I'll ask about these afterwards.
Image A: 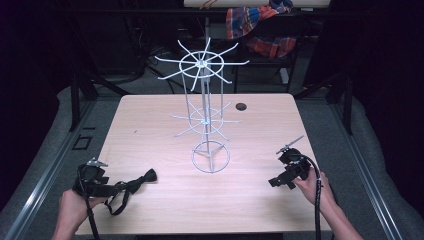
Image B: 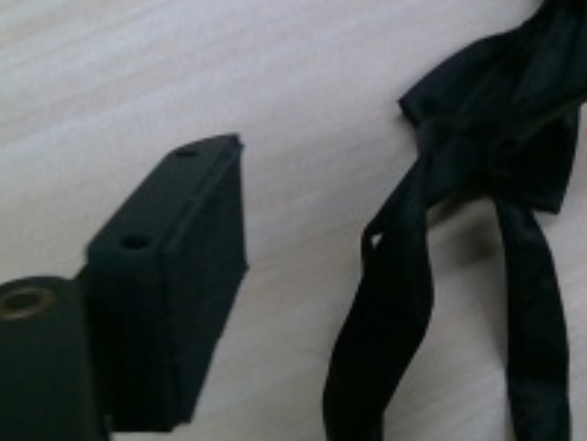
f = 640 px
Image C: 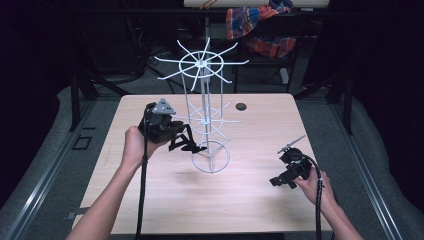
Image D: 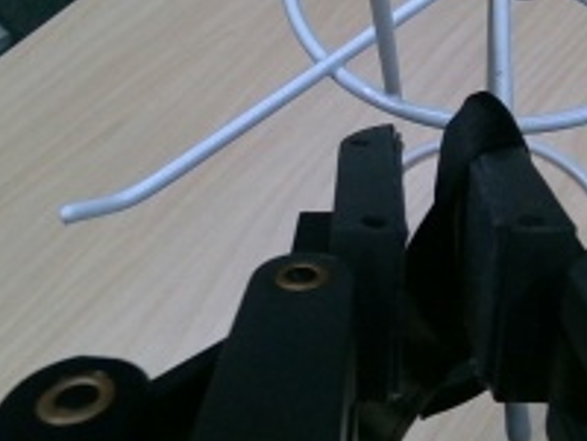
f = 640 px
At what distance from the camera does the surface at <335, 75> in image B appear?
approx. 0.168 m

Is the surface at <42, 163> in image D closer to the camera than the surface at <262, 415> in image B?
no

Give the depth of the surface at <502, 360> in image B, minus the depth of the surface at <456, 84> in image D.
-0.208 m

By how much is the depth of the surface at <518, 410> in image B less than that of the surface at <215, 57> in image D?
0.259 m

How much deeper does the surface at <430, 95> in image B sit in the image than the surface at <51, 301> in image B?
approx. 0.085 m

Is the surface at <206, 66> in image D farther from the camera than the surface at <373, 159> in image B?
yes

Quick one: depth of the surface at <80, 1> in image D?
approx. 0.459 m

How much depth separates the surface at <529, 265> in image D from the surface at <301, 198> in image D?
approx. 0.275 m

